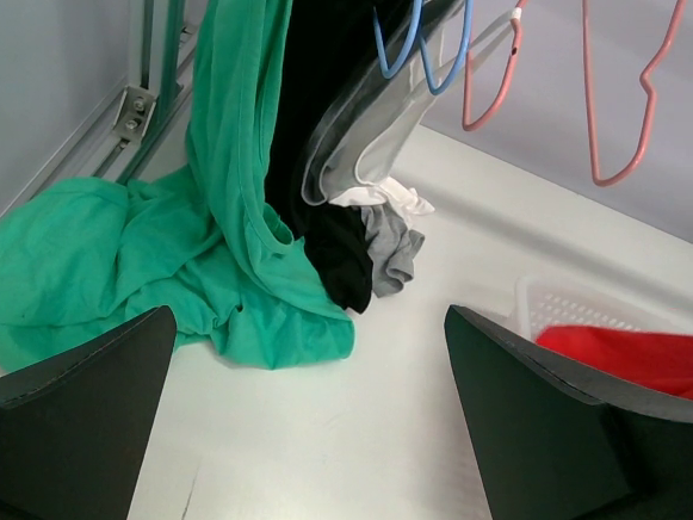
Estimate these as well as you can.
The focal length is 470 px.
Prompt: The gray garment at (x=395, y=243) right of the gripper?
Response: yes

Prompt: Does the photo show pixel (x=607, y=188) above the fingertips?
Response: Yes.

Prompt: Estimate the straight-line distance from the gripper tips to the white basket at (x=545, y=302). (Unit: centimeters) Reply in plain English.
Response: That's about 43.6 centimetres.

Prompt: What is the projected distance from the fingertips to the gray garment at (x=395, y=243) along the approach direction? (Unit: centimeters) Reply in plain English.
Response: 28.0 centimetres or so.

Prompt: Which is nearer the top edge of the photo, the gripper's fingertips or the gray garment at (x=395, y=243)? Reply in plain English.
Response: The gray garment at (x=395, y=243) is closer to the top edge than the gripper's fingertips.

